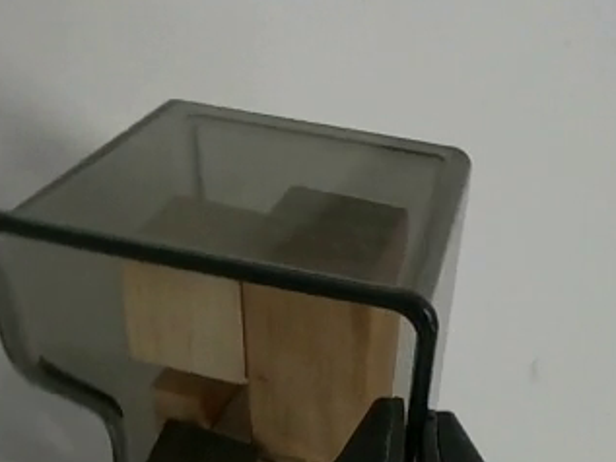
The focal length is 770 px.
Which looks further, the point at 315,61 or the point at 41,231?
the point at 315,61

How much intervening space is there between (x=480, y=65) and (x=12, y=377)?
0.243 meters

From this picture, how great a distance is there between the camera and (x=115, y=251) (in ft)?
0.463

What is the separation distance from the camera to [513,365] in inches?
14.36

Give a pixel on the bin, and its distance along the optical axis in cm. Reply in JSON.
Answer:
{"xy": [59, 292], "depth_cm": 15.3}

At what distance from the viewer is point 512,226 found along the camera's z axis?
0.370 metres

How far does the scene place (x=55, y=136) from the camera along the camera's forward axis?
26.4cm

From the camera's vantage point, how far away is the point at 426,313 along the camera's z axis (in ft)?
0.406

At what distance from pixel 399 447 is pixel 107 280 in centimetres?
6.7

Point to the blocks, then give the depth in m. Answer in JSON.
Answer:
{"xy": [292, 340], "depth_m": 0.148}

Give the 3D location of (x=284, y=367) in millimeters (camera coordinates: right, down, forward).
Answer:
(-4, 27, 153)

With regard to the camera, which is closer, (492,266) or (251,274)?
(251,274)

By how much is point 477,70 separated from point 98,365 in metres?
0.257

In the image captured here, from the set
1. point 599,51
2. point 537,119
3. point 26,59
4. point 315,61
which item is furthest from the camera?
point 599,51

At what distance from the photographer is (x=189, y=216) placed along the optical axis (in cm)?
15.1

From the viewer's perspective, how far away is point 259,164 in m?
0.178

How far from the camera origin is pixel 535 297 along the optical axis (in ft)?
1.234

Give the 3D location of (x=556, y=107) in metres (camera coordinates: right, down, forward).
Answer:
(0.129, -0.064, 0.392)

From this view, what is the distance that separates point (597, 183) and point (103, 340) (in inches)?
12.66
